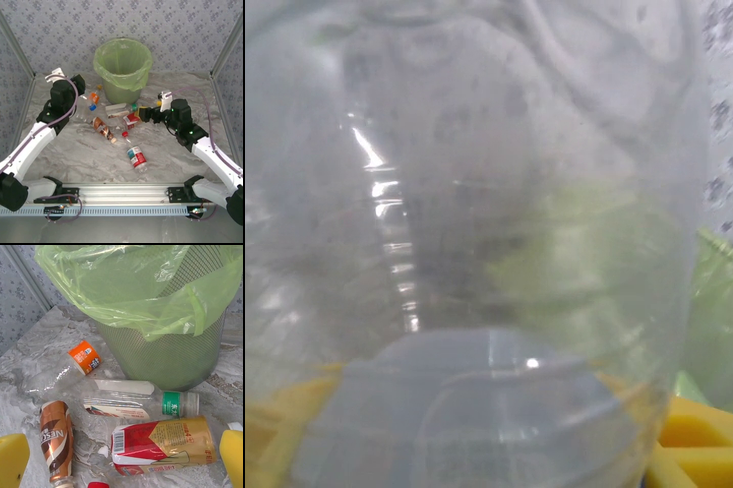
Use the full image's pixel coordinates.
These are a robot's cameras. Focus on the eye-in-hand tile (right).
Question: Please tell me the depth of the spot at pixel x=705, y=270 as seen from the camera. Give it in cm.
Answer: About 41.5 centimetres

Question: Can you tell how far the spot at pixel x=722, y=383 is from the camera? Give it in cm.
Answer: About 39.2 centimetres

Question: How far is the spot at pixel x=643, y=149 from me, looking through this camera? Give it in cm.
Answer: About 28.6 centimetres

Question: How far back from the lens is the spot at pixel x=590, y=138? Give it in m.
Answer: About 0.263 metres

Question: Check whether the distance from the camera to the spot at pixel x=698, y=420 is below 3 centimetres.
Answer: No

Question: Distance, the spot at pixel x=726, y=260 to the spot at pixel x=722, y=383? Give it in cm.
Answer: About 11.8 centimetres

